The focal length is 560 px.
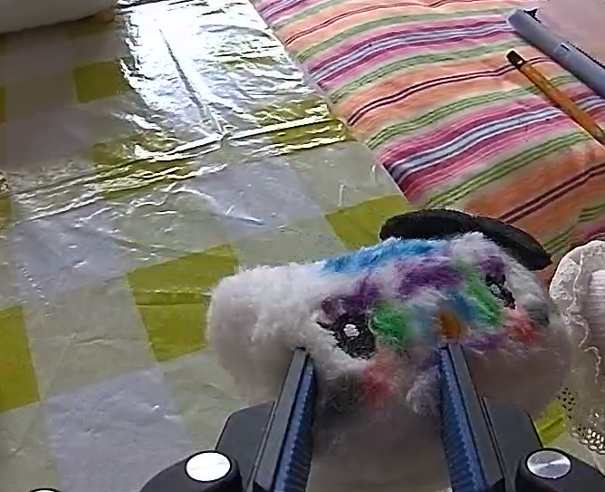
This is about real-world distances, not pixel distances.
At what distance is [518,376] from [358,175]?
230mm

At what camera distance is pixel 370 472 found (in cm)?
11.1

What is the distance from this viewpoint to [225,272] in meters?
0.279

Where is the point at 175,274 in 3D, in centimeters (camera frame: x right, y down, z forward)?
(-6.4, 1.4, 27.6)

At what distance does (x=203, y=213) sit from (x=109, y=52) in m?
0.213

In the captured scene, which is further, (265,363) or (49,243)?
(49,243)

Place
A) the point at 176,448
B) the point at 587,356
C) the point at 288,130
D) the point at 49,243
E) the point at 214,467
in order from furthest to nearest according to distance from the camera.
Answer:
the point at 288,130, the point at 49,243, the point at 176,448, the point at 587,356, the point at 214,467

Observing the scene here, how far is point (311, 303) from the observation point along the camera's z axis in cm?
12.0

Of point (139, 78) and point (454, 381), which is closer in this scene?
point (454, 381)

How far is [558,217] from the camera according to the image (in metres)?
0.358

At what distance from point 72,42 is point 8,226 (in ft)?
0.727

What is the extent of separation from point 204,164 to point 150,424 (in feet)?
0.555

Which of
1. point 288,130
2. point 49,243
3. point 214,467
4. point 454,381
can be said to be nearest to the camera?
point 214,467

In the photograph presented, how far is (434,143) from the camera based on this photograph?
0.386 metres

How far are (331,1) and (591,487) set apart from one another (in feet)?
1.772

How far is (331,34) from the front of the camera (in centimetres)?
48.5

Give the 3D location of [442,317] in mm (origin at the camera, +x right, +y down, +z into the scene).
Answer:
(31, 16, 121)

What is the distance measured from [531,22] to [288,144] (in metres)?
0.305

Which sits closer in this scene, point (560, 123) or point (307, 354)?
point (307, 354)

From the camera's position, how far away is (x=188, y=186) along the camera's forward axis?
1.049ft

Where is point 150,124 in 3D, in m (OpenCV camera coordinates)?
(-0.104, -0.080, 0.360)

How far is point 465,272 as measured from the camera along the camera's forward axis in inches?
5.22

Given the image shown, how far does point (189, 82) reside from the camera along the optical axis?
40.3cm
